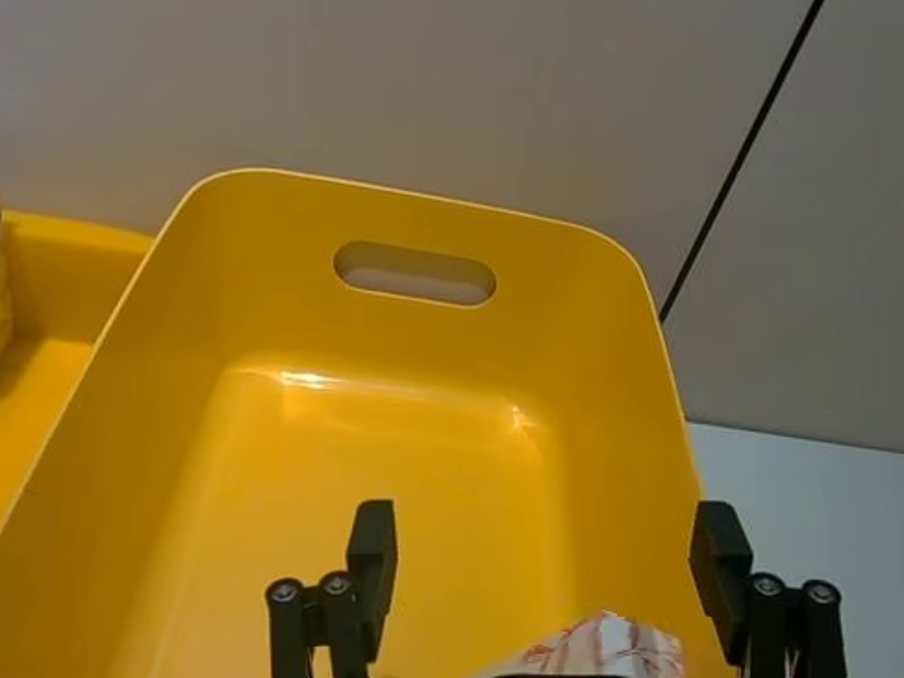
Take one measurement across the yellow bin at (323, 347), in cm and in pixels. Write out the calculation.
Physical size ≈ 20.5 cm
Opposite edges: (19, 497), (695, 497)
Size in the image = 695 - 19 = 676 px
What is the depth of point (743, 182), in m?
0.328
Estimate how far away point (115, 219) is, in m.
0.341
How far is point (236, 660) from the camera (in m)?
0.289
